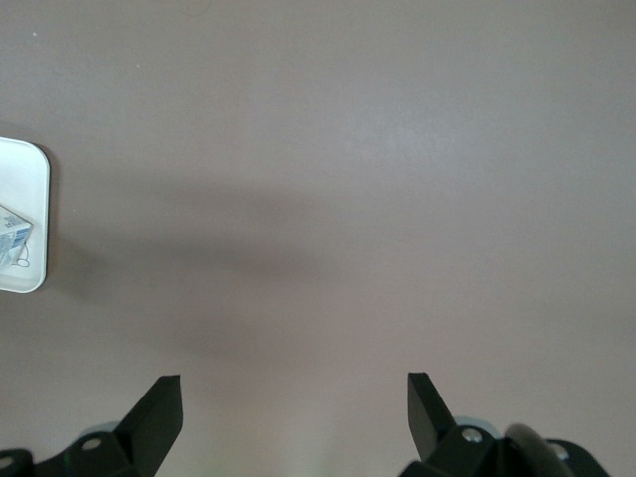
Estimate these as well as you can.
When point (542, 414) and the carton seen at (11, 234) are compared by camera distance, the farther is point (542, 414).
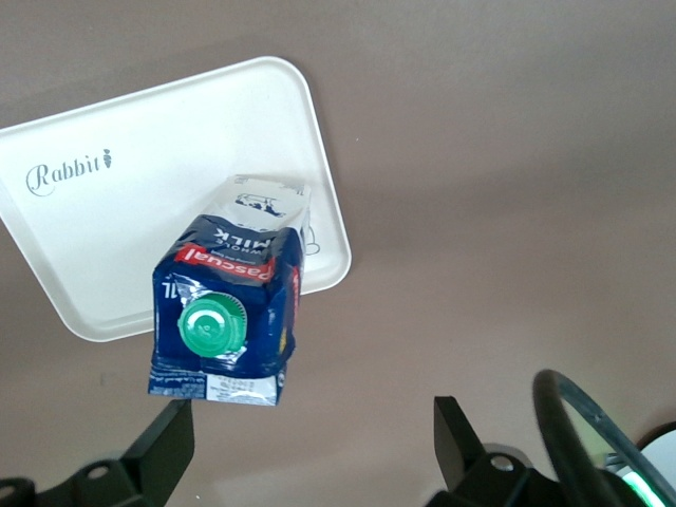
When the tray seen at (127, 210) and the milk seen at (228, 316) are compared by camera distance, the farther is the tray.
